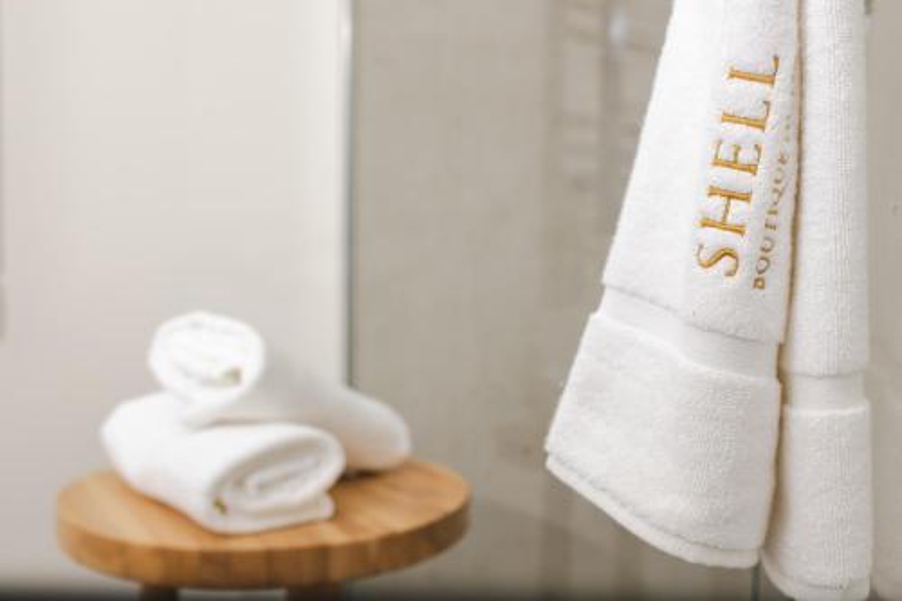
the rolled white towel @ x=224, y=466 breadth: 8.0cm
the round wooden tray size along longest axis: 29.8cm
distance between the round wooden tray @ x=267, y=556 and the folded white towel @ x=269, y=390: 13.1cm
